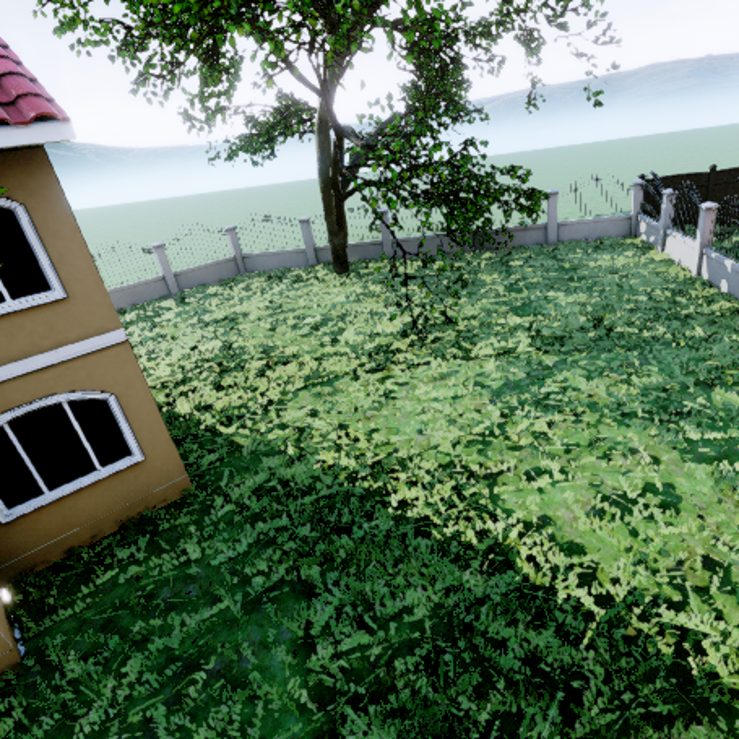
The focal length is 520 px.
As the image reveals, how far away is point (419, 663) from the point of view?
6.21 m

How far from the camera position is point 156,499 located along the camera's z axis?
1016 cm

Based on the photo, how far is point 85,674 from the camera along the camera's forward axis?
692cm

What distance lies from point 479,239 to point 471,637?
2043 cm

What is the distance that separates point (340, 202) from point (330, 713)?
63.8ft

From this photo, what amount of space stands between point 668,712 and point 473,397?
7.69m

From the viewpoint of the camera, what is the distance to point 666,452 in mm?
8994

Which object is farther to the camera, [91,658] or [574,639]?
[91,658]

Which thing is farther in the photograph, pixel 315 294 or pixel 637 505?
pixel 315 294

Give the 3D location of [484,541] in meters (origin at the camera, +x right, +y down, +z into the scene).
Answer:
(1.77, 2.64, 7.57)

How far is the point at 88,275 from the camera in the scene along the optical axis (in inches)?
346

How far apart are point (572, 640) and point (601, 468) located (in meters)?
3.55

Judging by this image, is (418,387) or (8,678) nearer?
(8,678)

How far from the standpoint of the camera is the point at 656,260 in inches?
750

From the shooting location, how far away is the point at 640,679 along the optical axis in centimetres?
550

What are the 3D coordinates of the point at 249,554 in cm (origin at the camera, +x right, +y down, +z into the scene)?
(-194, 307, 855)

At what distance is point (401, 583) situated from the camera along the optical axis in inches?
286

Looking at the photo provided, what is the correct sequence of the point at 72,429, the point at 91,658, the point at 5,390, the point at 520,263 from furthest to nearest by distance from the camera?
the point at 520,263
the point at 72,429
the point at 5,390
the point at 91,658

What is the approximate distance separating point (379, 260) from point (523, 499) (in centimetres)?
1878

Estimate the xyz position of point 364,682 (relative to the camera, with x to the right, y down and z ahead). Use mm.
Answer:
(-56, 3867, 6096)

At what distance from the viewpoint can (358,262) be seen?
25.6 metres

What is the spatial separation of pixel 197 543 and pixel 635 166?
1967 inches

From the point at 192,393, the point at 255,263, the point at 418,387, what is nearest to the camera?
the point at 418,387
